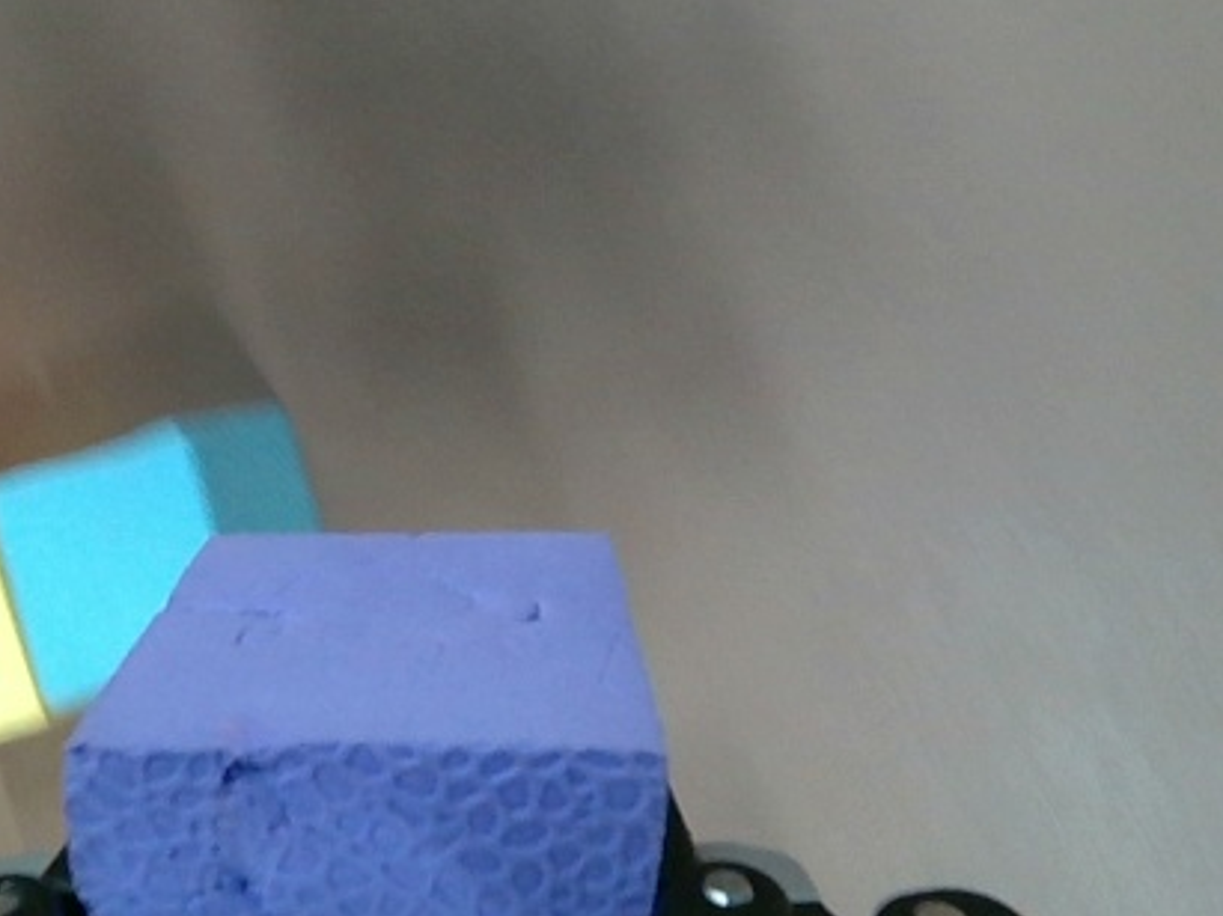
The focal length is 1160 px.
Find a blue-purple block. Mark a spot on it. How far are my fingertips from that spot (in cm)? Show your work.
Where the fingertips would meet: pixel (398, 774), depth: about 16.4 cm
Blue-purple block: pixel (364, 783), depth: about 11.1 cm
Ahead = object depth - fingertip depth = 11.1 - 16.4 = -5.3 cm
Right of the fingertips: about 0.0 cm
Down from the fingertips: about -1.8 cm
Straight-line distance = sqrt(ahead^2 + right^2 + down^2) = sqrt((-5.3)^2 + 0.0^2 + (-1.8)^2) = 5.6 cm
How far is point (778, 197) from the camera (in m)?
0.299
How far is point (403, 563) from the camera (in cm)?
15.4
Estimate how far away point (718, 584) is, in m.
0.303
